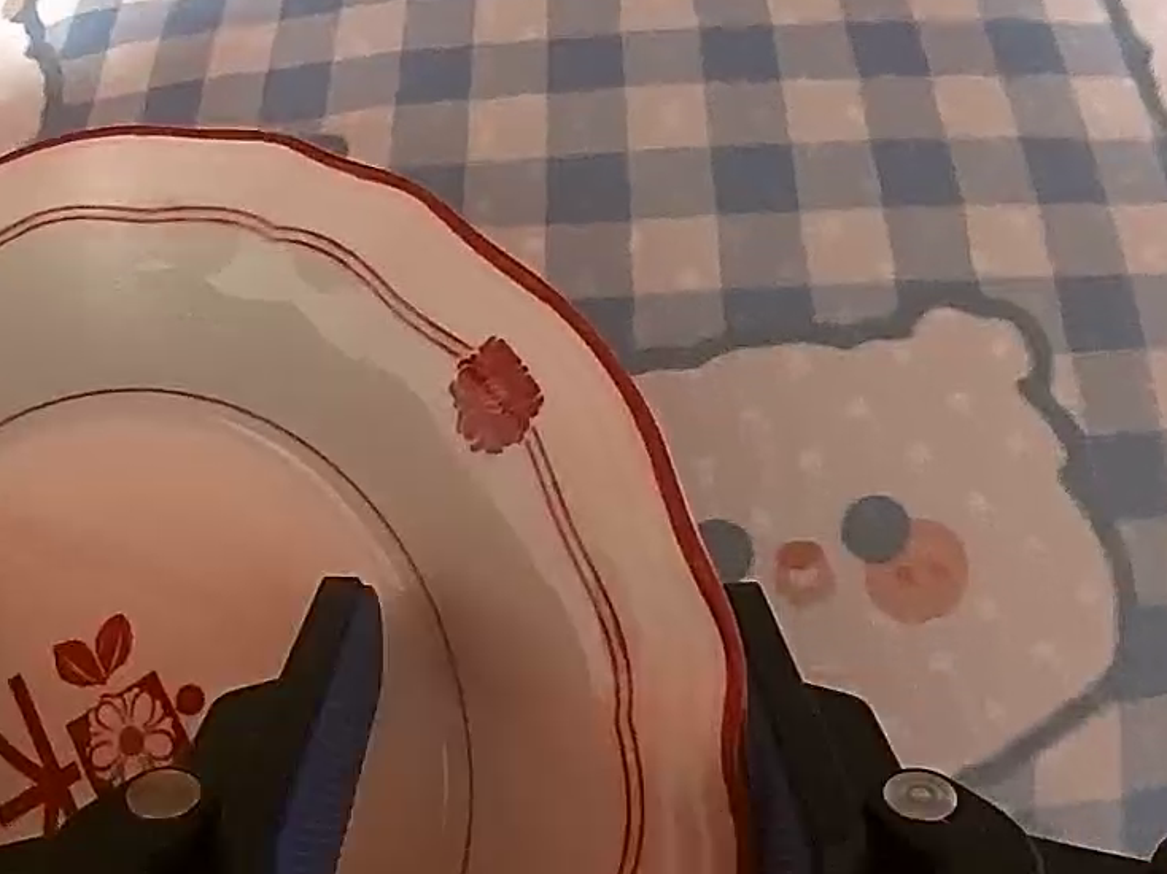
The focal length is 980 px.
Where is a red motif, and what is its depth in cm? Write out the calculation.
Location: (495, 388)
Edge pixels: (463, 362), (522, 439)
Apparent size = √((522 - 463)² + (439 - 362)²) = 97 px
True size ≈ 1.2 cm
Distance = focal length × true size / apparent size = 980 × 1.2 / 97 = 12.1 cm
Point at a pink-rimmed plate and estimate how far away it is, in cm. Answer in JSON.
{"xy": [150, 382], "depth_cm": 14.3}
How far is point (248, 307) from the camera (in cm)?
13.3
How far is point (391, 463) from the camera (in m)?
0.126
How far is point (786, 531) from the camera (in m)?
0.142
